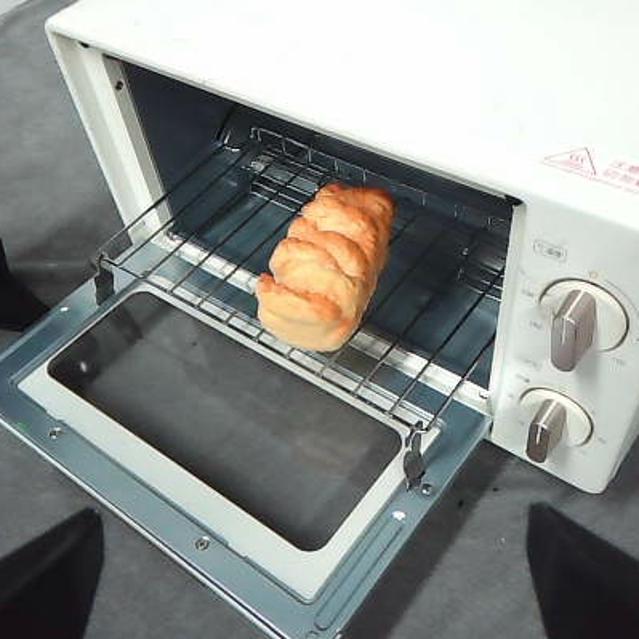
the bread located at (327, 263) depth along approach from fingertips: 26.3 centimeters
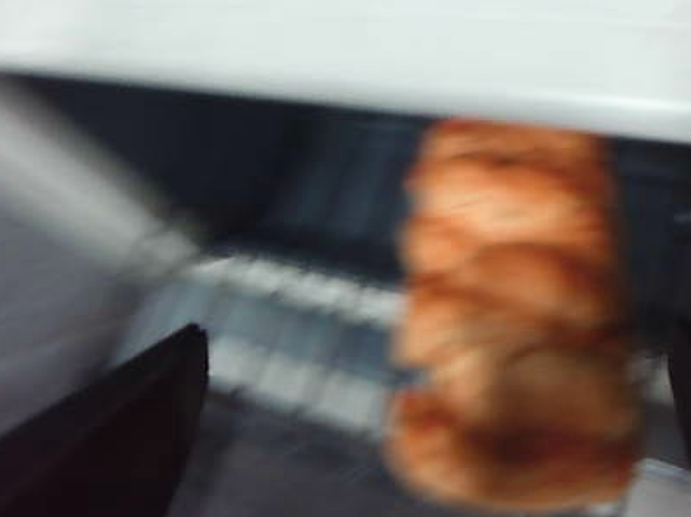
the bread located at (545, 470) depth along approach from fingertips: 1.5 centimeters
